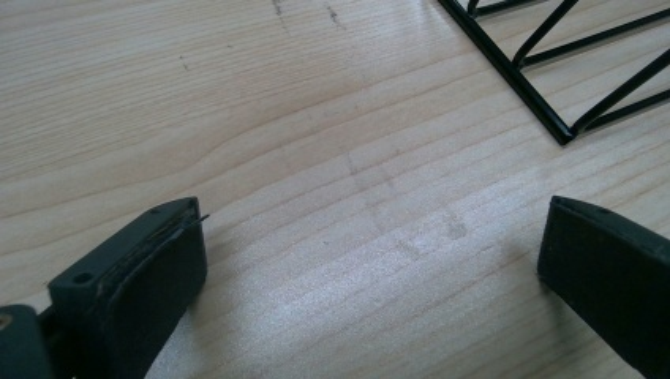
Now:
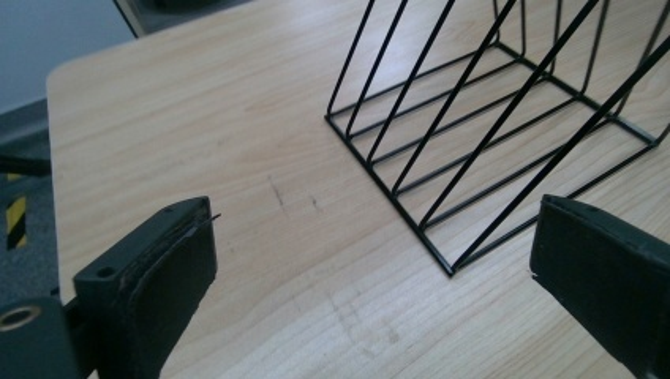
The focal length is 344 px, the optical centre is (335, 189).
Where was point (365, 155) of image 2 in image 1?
out of view
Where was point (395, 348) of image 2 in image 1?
[459, 246]
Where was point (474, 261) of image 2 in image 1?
[607, 124]
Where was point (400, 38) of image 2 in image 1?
out of view
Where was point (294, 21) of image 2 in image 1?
out of view
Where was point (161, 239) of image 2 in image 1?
on the gripper
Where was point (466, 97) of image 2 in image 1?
out of view
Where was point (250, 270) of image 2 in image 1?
[211, 99]
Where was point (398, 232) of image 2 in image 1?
[475, 70]
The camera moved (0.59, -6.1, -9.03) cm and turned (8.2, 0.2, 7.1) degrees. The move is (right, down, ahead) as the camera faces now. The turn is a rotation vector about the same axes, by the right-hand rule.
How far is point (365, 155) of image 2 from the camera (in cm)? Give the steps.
In image 1: out of view, so can't triangulate
Estimated depth ≈ 26.4 cm
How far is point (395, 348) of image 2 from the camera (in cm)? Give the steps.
In image 1: (459, 246)
Lens distortion: small
Without the rotation = (459, 246) rotated by (-8.2, -0.2, -7.1) degrees = (471, 281)
Shift in x = 471 - 395 = 76 px
Pixels from centre = 471 - 335 = 136 px
Depth = (focal length × move right - pixels from centre × move ahead) / shift = (344 × 0.59 - 136 × (-9.03)) / 76 = (202.96 - (-1228.08)) / 76 = 1431.04 / 76 = 18.8 cm
